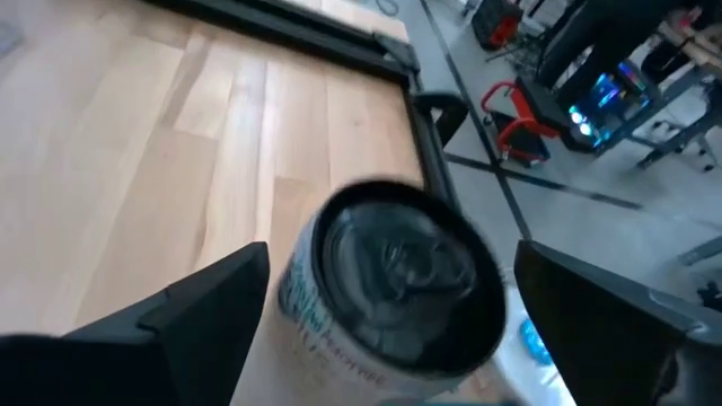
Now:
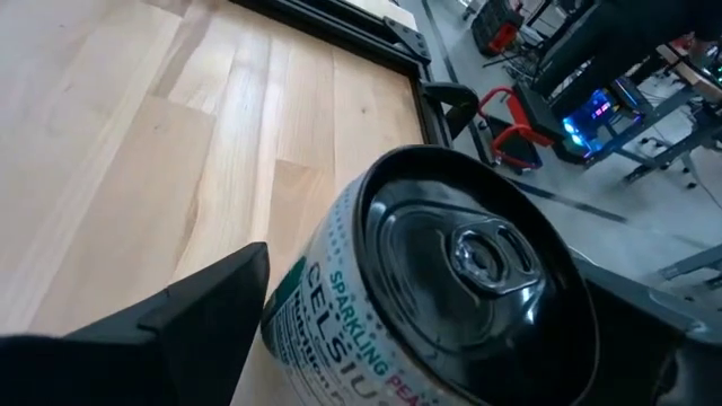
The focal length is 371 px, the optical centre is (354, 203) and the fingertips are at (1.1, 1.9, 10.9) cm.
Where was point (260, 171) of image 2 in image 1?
[260, 188]
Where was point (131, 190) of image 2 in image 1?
[146, 214]
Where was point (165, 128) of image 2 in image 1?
[173, 155]
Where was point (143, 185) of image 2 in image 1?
[157, 208]
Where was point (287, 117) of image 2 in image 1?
[283, 136]
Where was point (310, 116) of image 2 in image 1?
[305, 133]
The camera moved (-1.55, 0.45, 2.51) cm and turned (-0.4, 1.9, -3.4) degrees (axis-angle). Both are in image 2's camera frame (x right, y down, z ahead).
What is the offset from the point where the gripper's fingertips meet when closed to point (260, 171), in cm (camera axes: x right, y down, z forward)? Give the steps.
In image 1: (260, 188)
Lens distortion: small
Corrected for the turn = (260, 188) rotated by (0.4, -1.9, 3.4) degrees = (248, 179)
Disparity in x = 248 - 260 = -12 px
Pixels from centre = 248 - 354 = -106 px
Depth = (focal length * move right - pixels from centre * move ahead) / disparity = (371 * (-1.55) - (-106) * 2.51) / (-12) = (-575.05 - (-266.06)) / (-12) = -308.99 / (-12) = 25.7 cm
Right of the camera = (x - centre x) * depth / focal length = (260 - 354) * 25.7 / 371 = -6.5 cm
Down from the camera = (y - centre y) * depth / focal length = (171 - 203) * 25.7 / 371 = -2.2 cm
From the fingertips = (right, down, depth) - fingertips = (-6.5, -2.2, 25.7) - (1.1, 1.9, 10.9) = (-7.6, -4.1, 14.8) cm
Between the fingers? no
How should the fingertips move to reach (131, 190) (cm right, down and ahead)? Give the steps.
In image 1: (146, 214)
Lens distortion: small
Corrected for the turn = (146, 214) rotated by (0.4, -1.9, 3.4) degrees = (129, 199)
Disparity in y = 199 - 190 = 9 px, too small to triangulate
Depth: about 21.6 cm
Right of the camera = (x - centre x) * depth / focal length = (131 - 354) * 21.6 / 371 = -13.0 cm
Down from the camera = (y - centre y) * depth / focal length = (190 - 203) * 21.6 / 371 = -0.8 cm
From the fingertips = (right, down, depth) - fingertips = (-13.0, -0.8, 21.6) - (1.1, 1.9, 10.9) = (-14.1, -2.7, 10.7) cm
Between the fingers? no
